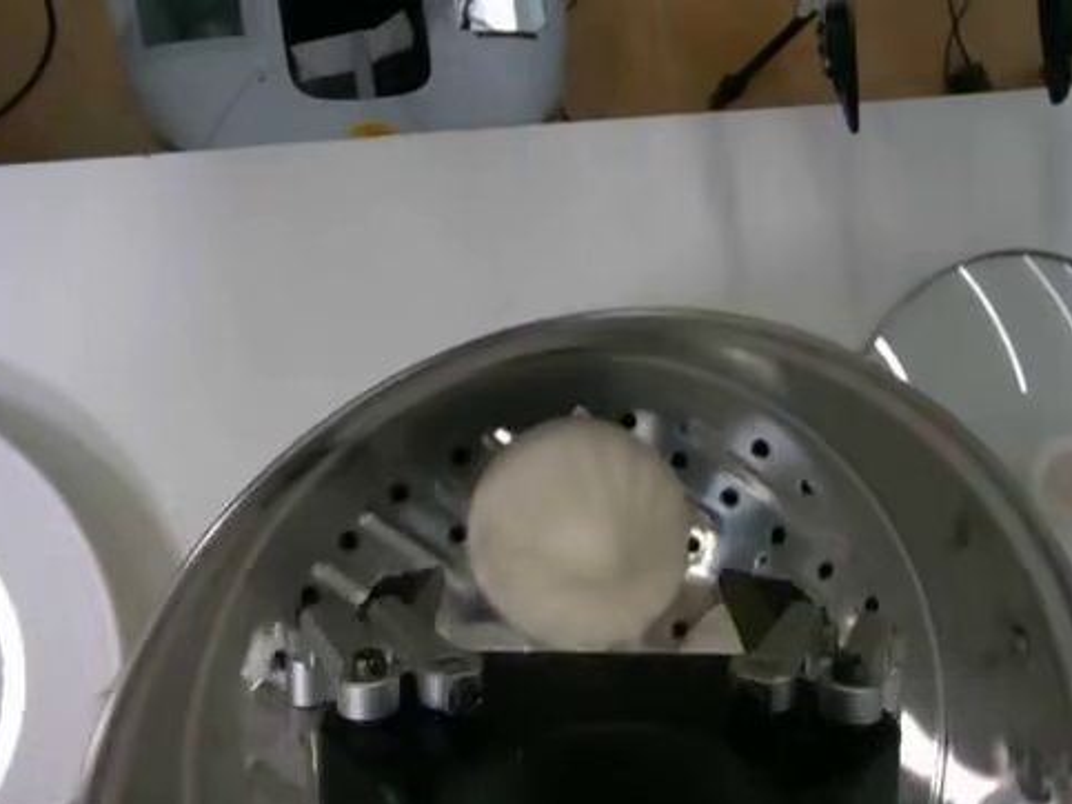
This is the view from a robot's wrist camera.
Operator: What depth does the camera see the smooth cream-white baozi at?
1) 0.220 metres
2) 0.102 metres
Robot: 1
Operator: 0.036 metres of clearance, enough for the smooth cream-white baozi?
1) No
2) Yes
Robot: 1
